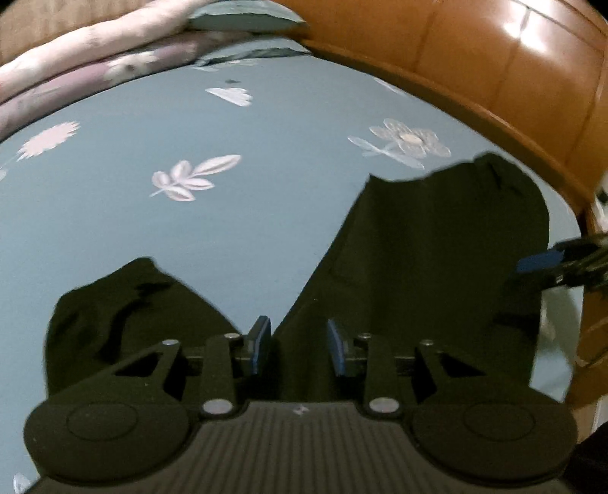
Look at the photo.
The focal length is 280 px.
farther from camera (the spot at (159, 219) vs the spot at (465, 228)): the spot at (465, 228)
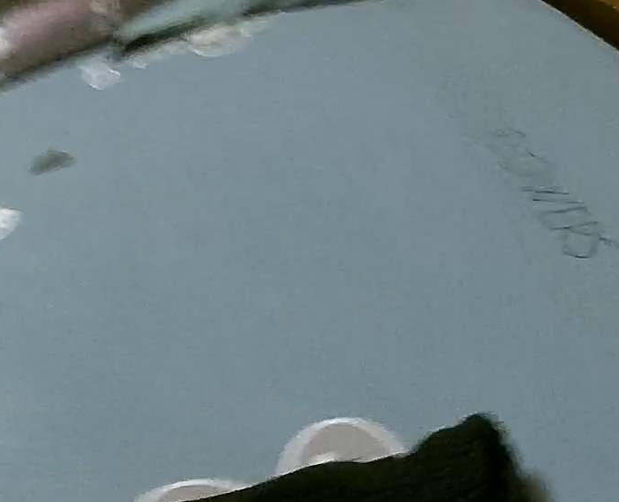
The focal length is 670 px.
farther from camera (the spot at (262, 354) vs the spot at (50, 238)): the spot at (50, 238)
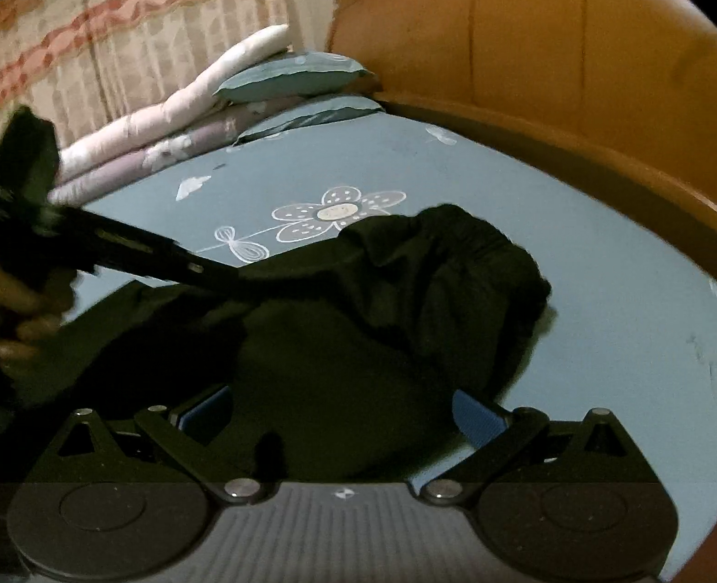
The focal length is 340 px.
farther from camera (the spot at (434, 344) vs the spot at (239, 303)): the spot at (239, 303)
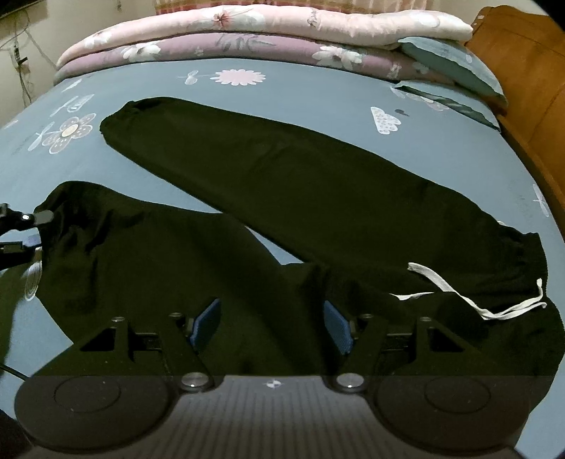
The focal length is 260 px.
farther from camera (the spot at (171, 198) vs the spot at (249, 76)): the spot at (249, 76)
